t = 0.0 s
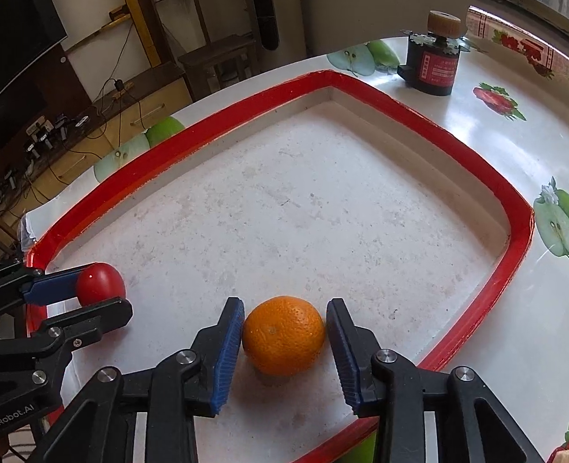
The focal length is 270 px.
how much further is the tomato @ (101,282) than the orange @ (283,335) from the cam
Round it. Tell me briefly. The tomato @ (101,282) is 1 inch farther back.
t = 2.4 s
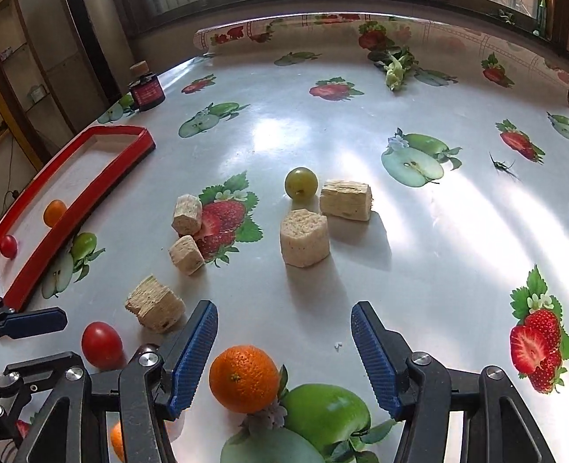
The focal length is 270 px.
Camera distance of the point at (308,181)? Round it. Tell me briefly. That's 8 inches.
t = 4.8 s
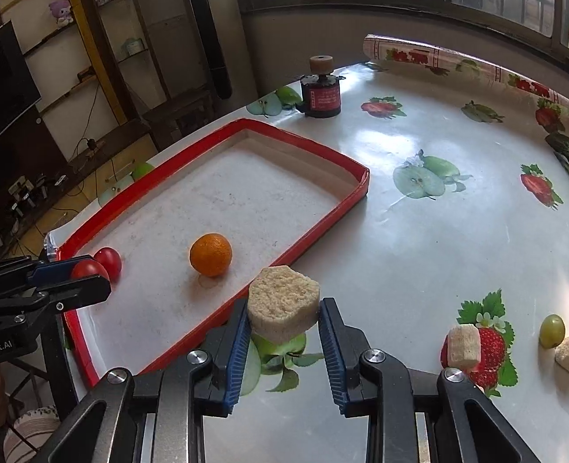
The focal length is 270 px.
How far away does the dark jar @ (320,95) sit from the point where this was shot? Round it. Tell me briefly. About 14 inches from the camera.
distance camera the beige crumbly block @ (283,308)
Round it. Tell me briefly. It's roughly 4 inches from the lens.
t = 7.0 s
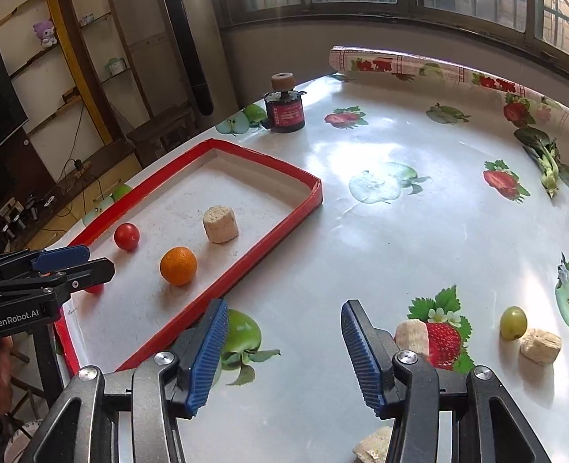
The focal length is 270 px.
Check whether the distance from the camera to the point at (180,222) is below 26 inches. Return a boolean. True
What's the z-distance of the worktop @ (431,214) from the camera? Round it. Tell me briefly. I'd estimate 10 inches.
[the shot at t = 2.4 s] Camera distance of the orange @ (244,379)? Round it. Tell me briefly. 4 inches or so.
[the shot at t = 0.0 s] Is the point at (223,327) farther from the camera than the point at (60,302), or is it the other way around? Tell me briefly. Farther: the point at (60,302)
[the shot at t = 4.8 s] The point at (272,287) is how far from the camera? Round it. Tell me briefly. Looks like 4 inches.
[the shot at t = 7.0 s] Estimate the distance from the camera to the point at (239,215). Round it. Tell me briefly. It's roughly 11 inches from the lens.
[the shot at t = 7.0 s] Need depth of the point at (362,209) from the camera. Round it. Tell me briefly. The point at (362,209) sits about 11 inches away.
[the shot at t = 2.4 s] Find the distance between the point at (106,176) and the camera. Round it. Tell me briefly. Looks like 10 inches.
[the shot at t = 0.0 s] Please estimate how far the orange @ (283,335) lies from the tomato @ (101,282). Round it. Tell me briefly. 4 inches or so.
